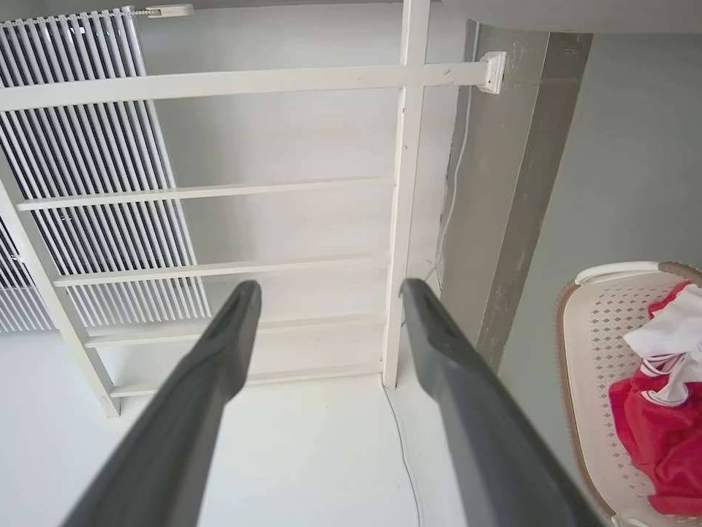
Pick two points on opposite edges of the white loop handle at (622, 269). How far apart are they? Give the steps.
Real size: about 8.8 cm
Endpoints: (576, 277), (658, 264)
Apparent size = sqrt((658 - 576)^2 + (277 - 264)^2) = 83 px
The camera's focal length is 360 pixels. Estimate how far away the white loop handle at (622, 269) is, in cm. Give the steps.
Depth = focal length * real size / apparent size = 360 * 8.8 / 83 = 38.2 cm
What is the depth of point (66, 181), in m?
0.79
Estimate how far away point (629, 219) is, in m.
0.49
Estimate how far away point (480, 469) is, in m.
0.06
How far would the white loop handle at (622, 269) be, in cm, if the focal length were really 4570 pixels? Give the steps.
Depth = focal length * real size / apparent size = 4570 * 8.8 / 83 = 484.5 cm
